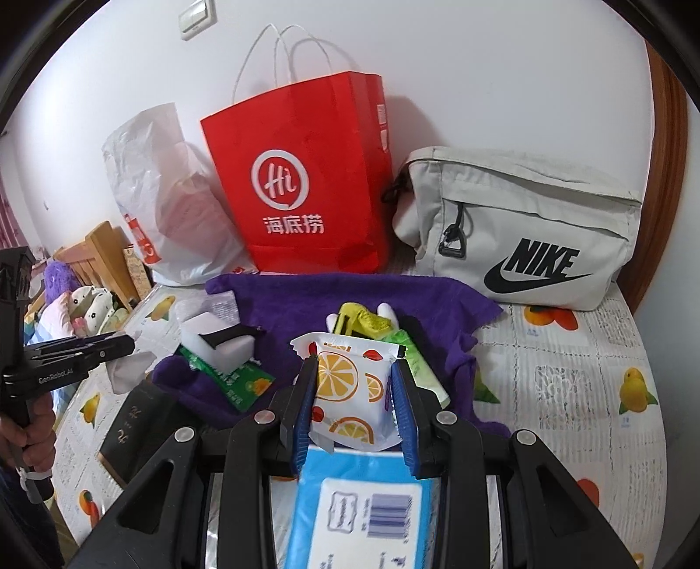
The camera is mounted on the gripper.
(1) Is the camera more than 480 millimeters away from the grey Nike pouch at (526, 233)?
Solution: no
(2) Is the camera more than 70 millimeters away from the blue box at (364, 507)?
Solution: yes
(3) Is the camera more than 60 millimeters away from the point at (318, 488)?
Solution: yes
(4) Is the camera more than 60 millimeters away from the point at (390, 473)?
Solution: yes
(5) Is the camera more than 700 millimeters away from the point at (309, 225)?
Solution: no
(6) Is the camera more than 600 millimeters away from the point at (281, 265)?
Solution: no
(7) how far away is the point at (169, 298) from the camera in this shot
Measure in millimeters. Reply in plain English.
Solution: The distance from the camera to the point at (169, 298) comes out to 428 millimeters.
